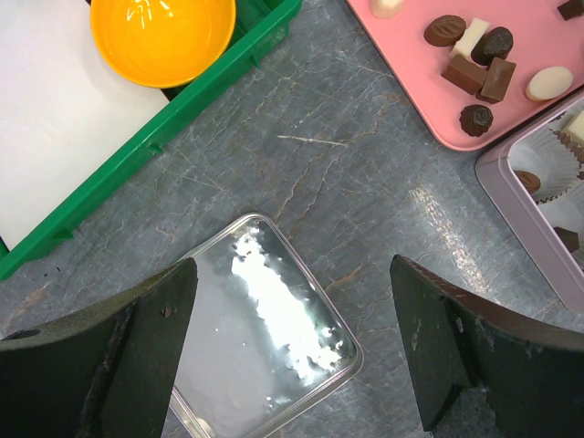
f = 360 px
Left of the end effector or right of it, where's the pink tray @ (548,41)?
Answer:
Right.
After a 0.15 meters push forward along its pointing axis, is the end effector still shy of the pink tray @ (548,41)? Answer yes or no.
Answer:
Yes.
